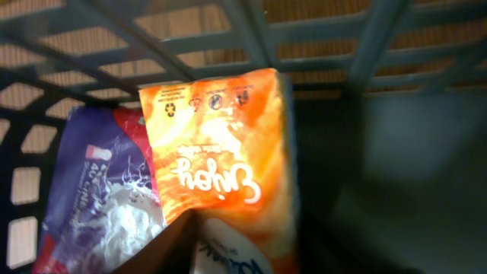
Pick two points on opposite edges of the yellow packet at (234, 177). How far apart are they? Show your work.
Physical size ≈ 4.7 cm
Edges: (158, 190), (294, 168)
Apparent size = √((294 - 158)² + (190 - 168)²) = 138 px
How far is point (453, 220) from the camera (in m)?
0.13
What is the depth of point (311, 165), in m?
0.15
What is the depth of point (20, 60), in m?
0.09
